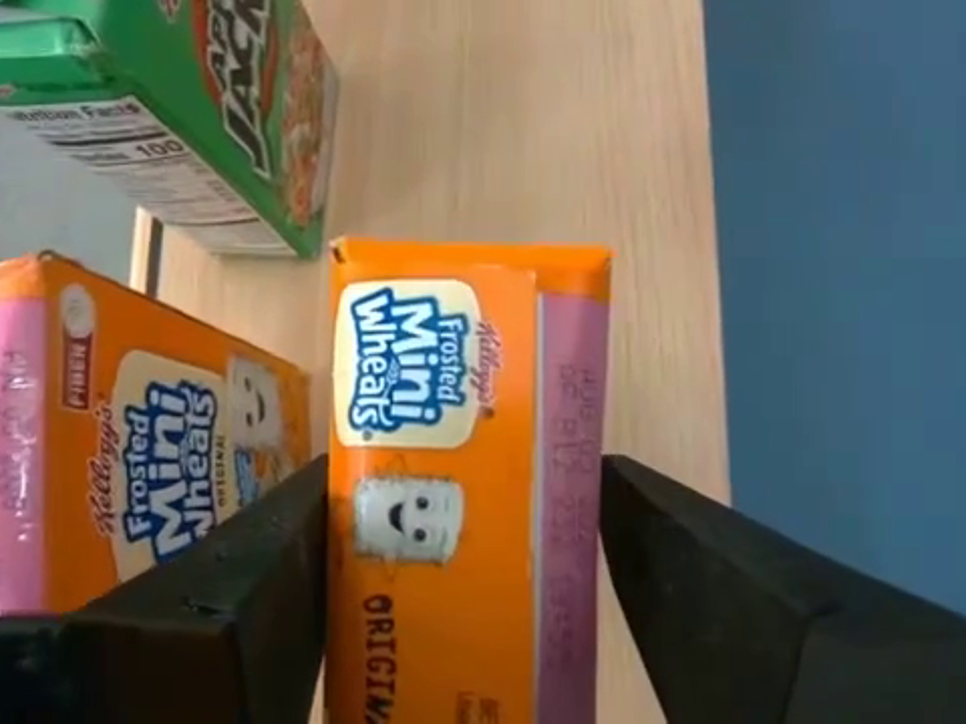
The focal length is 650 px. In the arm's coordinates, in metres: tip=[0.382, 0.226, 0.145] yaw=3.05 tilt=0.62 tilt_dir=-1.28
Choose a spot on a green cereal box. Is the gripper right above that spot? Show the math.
Green cereal box: at (174, 89)
Spot straight below the gripper: (474, 481)
Offset right in the picture ≈ -0.062 m
Offset up in the picture ≈ 0.084 m
Picture right, in the arm's axes = (cos(yaw), sin(yaw)) = (cos(3.05), sin(3.05)) = (-0.996, 0.091)
Picture up, in the arm's axes = (-sin(yaw), cos(yaw)) = (-0.091, -0.996)
Move = offset right · picture right + offset up · picture up = -0.062 · (-0.996, 0.091) + 0.084 · (-0.091, -0.996) = (0.054, -0.089) m
Target = tip + move = (0.382, 0.226) + (0.054, -0.089) = (0.436, 0.137) m
Distance to move = √(0.054² + (-0.089)²) = 0.104 m
Lined up (within 0.02 m)? 0.104 ≥ 0.02, so no
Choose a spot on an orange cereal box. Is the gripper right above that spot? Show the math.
Orange cereal box: at (71, 423)
Spot straight below the gripper: (474, 481)
Offset right in the picture ≈ -0.068 m
Offset up in the picture ≈ 0.011 m
Picture right, in the arm's axes = (cos(yaw), sin(yaw)) = (cos(3.05), sin(3.05)) = (-0.996, 0.091)
Picture up, in the arm's axes = (-sin(yaw), cos(yaw)) = (-0.091, -0.996)
Move = offset right · picture right + offset up · picture up = -0.068 · (-0.996, 0.091) + 0.011 · (-0.091, -0.996) = (0.067, -0.017) m
Target = tip + move = (0.382, 0.226) + (0.067, -0.017) = (0.449, 0.209) m
Distance to move = √(0.067² + (-0.017)²) = 0.069 m
Lined up (within 0.02 m)? 0.069 ≥ 0.02, so no
